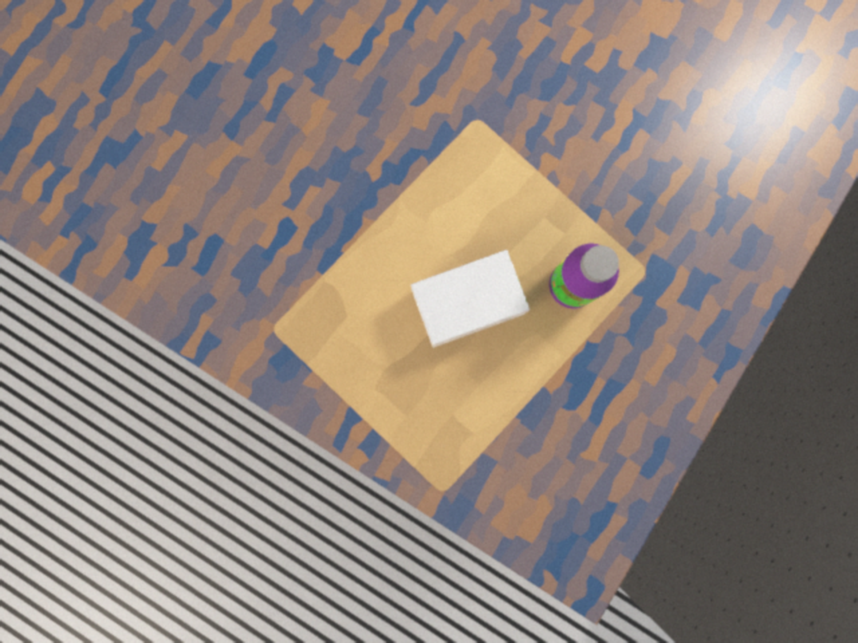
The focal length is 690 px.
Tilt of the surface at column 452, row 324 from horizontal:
0°
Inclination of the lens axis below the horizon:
84°
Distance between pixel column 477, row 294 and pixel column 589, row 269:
12cm
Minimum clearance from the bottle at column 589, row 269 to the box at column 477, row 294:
3cm
